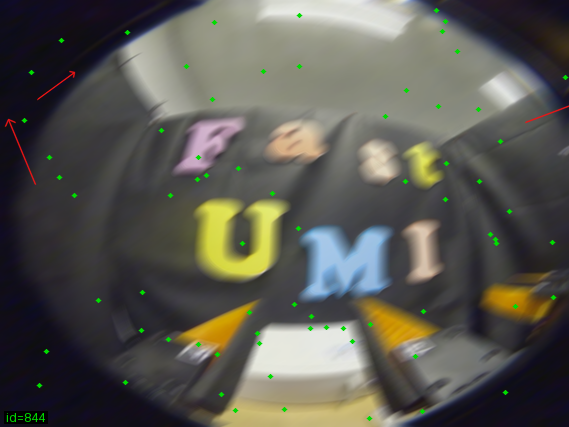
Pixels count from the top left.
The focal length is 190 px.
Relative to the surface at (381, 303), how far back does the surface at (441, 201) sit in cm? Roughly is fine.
Depth difference is 14 cm.
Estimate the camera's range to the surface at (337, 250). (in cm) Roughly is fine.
Looks like 72 cm.
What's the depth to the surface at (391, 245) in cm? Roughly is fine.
Roughly 72 cm.
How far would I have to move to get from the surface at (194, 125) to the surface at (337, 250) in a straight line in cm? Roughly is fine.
Estimated: 103 cm.
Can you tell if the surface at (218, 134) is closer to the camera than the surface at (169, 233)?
Nope.
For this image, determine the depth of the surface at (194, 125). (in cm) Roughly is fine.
Approximately 87 cm.
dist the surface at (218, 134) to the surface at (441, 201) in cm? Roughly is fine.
Close to 127 cm.
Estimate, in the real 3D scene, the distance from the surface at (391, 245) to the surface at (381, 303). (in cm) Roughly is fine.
Best guess: 30 cm.
